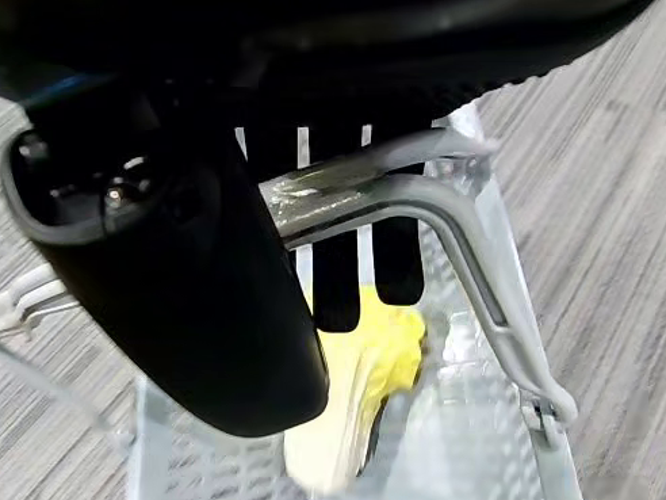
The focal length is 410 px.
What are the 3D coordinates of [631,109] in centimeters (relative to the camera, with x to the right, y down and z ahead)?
(56.4, -26.8, 81.6)

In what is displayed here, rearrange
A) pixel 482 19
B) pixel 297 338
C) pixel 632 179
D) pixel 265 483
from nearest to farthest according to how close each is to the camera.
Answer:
pixel 482 19
pixel 297 338
pixel 265 483
pixel 632 179

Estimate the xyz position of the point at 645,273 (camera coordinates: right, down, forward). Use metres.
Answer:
(0.465, 0.034, 0.645)

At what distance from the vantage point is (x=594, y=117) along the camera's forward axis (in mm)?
829

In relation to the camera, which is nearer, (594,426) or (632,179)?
(594,426)

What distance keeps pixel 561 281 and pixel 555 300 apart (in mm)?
35

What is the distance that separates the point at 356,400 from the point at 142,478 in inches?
7.30

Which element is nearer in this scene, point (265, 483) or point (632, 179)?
point (265, 483)

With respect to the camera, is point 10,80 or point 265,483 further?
point 265,483

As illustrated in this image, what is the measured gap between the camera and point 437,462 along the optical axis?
38.7 cm

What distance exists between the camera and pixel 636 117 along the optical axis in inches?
31.53

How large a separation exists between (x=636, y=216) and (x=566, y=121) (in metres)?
0.249

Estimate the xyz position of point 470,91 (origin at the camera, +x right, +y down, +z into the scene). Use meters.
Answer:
(0.021, -0.025, 0.065)

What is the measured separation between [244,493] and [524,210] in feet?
2.150

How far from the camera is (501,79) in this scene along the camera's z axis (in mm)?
62

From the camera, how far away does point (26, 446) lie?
2.593ft

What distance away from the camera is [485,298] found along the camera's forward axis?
0.382ft

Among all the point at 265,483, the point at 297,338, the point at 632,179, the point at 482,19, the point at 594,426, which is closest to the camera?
the point at 482,19

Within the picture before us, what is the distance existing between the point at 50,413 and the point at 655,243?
1165 mm

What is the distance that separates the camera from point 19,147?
0.205 ft

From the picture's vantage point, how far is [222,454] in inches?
13.33

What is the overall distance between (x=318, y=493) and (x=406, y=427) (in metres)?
0.113

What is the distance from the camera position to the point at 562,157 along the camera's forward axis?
0.800 m
